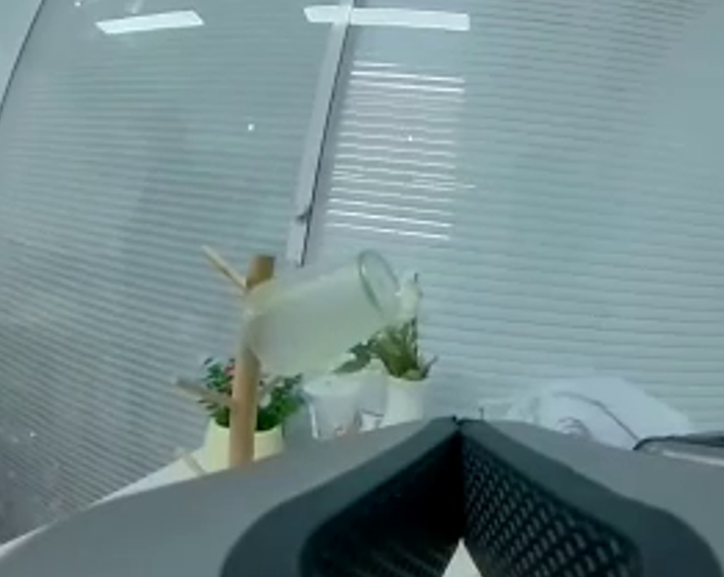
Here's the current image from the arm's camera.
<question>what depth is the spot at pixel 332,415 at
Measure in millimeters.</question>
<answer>Roughly 651 millimeters</answer>
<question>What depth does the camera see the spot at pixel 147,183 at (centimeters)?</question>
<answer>Roughly 86.4 centimeters</answer>
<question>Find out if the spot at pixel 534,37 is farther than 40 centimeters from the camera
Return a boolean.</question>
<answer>True</answer>
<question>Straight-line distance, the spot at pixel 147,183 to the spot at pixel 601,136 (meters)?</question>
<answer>Roughly 0.918 meters</answer>
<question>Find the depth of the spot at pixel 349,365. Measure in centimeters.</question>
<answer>Roughly 57.1 centimeters</answer>
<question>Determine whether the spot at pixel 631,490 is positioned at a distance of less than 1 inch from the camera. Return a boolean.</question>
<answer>False</answer>
